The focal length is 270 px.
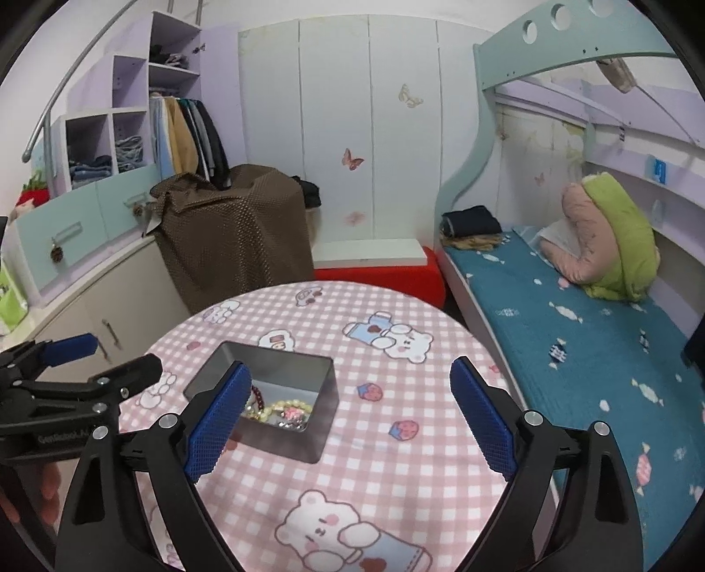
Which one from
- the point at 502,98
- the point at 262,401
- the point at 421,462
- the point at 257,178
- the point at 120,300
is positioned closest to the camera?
the point at 421,462

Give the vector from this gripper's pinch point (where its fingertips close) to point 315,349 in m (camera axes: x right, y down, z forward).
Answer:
(-0.047, 0.046, 0.262)

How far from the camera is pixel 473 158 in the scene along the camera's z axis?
1354mm

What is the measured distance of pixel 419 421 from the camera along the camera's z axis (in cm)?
27.2

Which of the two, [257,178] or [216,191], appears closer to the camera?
[257,178]

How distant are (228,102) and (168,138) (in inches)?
21.07

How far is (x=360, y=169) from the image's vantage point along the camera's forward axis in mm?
1477

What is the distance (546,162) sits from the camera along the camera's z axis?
4.199 feet

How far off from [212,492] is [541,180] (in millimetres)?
2059

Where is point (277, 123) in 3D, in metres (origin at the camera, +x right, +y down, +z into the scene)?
(-0.407, -0.993, 1.344)

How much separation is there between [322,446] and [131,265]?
3.156 ft

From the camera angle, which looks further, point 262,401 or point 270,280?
point 270,280

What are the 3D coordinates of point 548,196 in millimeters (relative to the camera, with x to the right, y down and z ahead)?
(1365, -653, 1388)

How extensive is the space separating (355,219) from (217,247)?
0.942 m

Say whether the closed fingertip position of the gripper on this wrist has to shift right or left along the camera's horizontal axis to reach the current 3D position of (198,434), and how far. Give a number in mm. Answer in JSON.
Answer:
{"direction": "left", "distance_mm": 46}

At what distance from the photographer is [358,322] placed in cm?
44.1

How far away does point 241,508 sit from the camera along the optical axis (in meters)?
0.186

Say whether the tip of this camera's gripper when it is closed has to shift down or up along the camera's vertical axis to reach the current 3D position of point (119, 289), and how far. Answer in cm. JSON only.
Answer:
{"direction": "up", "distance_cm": 4.7}

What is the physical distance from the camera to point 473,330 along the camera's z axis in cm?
101.6

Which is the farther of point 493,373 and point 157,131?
point 157,131

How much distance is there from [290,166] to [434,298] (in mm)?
1132

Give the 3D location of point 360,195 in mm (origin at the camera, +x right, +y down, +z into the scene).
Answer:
(80, -581, 1560)

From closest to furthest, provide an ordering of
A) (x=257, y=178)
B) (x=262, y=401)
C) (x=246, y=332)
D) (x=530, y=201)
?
(x=262, y=401)
(x=246, y=332)
(x=257, y=178)
(x=530, y=201)

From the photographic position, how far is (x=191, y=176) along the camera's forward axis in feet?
3.455

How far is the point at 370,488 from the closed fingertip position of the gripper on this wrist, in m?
0.171

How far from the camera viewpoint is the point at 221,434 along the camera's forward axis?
0.259 ft

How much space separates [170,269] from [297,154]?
0.966m
